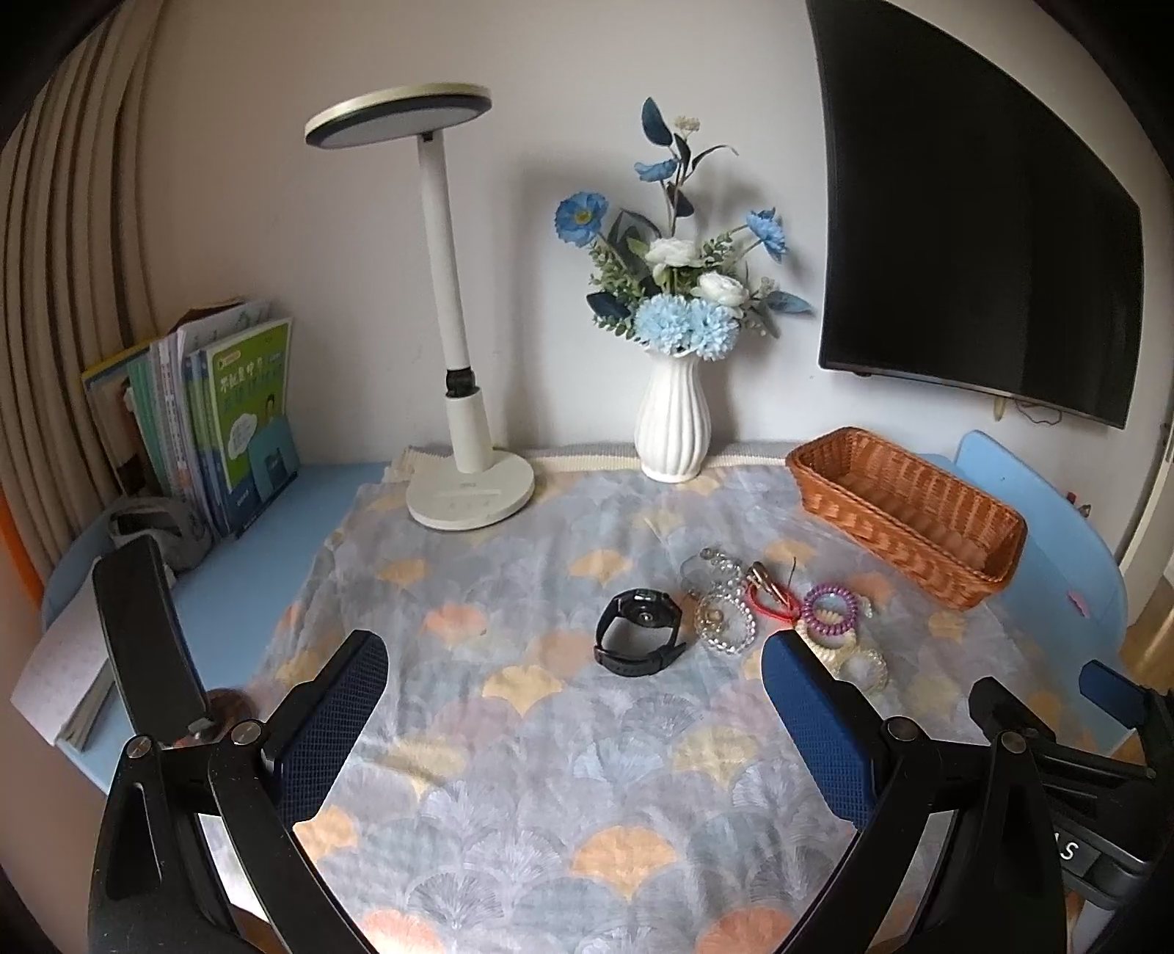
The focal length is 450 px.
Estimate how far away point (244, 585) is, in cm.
40.9
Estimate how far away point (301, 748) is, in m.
0.06
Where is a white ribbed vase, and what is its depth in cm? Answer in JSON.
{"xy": [674, 412], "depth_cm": 49.2}
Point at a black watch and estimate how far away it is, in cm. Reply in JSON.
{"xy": [646, 607], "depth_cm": 34.1}
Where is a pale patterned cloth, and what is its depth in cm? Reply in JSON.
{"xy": [519, 796], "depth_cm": 23.7}
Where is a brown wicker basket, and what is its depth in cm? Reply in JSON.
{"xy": [947, 534], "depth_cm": 40.7}
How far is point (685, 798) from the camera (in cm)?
23.0
